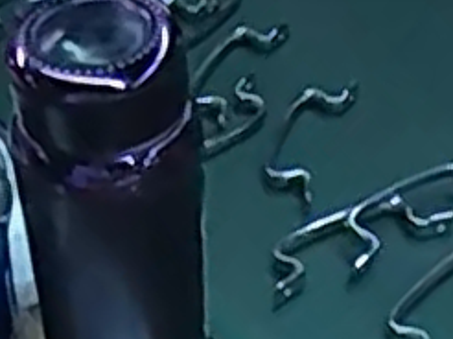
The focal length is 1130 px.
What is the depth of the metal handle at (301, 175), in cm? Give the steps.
Endpoints: (354, 83), (301, 208)
Physical size ≈ 9.1 cm
Size in the image = √((354 − 301)² + (208 − 83)²) = 136 px
Distance from the camera = focal length × physical size ÷ size in the image = 1130 × 9.1 ÷ 136 = 75.6 cm
